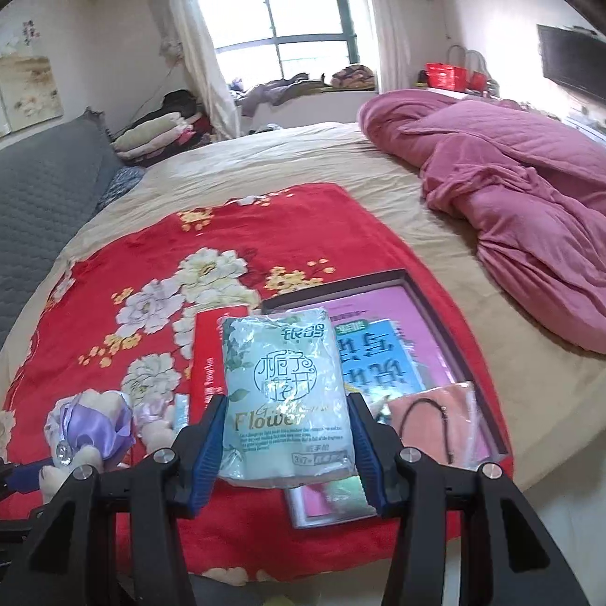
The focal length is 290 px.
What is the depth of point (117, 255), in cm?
65.5
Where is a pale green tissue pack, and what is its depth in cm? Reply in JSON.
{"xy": [287, 428], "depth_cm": 10.0}
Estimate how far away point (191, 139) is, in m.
1.57
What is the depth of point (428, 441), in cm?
22.7
